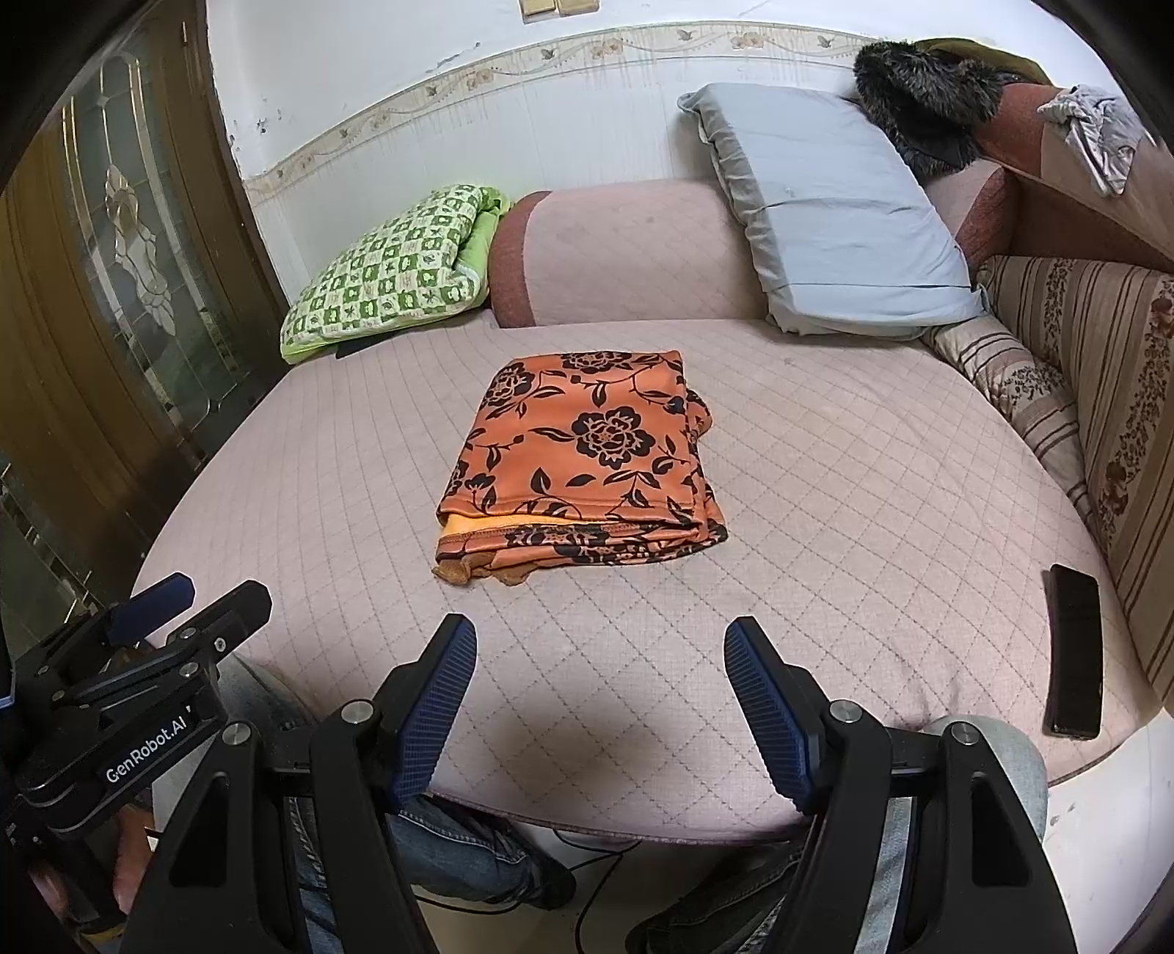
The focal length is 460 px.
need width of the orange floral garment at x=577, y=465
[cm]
About 22.8 centimetres
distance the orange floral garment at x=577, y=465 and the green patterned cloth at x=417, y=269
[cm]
About 61.3 centimetres
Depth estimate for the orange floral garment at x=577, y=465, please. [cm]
About 40.1 centimetres
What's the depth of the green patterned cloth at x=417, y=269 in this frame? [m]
About 0.736 metres
